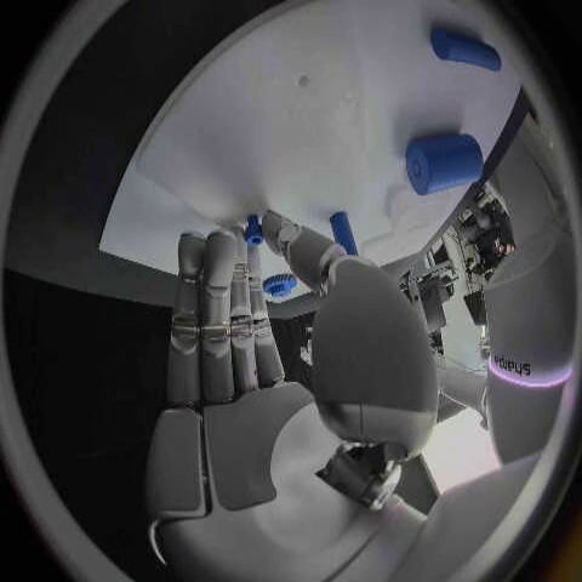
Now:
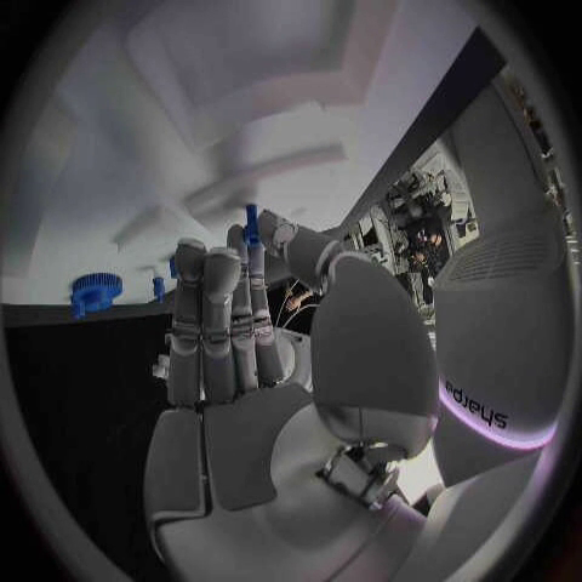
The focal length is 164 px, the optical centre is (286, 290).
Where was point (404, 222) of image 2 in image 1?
[474, 235]
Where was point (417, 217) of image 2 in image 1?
[486, 228]
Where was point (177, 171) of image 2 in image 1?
[371, 233]
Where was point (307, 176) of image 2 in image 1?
[412, 233]
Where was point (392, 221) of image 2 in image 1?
[461, 235]
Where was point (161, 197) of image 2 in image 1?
[358, 241]
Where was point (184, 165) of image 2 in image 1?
[374, 231]
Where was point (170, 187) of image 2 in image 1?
[364, 238]
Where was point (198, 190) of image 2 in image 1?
[371, 240]
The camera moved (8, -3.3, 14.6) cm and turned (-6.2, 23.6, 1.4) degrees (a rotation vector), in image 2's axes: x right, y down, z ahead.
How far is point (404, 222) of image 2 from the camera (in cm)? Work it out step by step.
Match in image 1: (474, 235)
Lens distortion: too large to triangulate
Estimated depth ≈ 201.4 cm
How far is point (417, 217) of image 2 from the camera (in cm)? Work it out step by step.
Match in image 1: (486, 228)
Lens distortion: too large to triangulate
Estimated depth ≈ 189.8 cm
